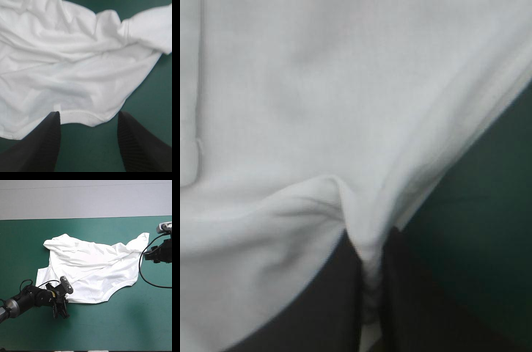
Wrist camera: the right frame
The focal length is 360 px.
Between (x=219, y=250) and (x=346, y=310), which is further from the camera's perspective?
(x=219, y=250)

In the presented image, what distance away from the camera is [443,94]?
110 millimetres

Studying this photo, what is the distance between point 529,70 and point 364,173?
61mm

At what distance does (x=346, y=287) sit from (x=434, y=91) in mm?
65

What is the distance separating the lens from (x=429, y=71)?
112 millimetres

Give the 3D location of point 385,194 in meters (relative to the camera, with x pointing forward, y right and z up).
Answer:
(0.108, 0.009, -0.006)

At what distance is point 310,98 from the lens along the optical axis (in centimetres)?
11.4

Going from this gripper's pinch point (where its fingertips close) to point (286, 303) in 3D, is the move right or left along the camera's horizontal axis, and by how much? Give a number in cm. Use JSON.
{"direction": "left", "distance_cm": 2.9}

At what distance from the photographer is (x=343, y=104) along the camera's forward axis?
0.11m

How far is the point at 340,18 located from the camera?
0.363 feet

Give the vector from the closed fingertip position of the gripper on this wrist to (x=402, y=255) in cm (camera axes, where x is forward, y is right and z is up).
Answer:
(-2.5, 0.6, 0.5)

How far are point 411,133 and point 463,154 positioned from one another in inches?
0.73

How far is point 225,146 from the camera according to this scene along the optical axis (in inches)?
4.57

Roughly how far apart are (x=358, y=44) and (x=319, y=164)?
0.130ft

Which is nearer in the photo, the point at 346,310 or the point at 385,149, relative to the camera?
the point at 346,310

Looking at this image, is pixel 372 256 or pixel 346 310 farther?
pixel 372 256

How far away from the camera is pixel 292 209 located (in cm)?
11.1

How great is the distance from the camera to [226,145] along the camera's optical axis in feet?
0.38

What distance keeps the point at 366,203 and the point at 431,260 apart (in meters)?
0.03

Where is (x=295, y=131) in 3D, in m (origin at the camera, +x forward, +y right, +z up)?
(0.115, -0.019, 0.014)

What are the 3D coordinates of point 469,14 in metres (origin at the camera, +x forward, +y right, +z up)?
(0.110, 0.035, 0.050)

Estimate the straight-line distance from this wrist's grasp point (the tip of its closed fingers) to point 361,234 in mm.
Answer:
17

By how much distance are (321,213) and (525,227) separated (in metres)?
0.06

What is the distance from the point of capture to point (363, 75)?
0.372 ft
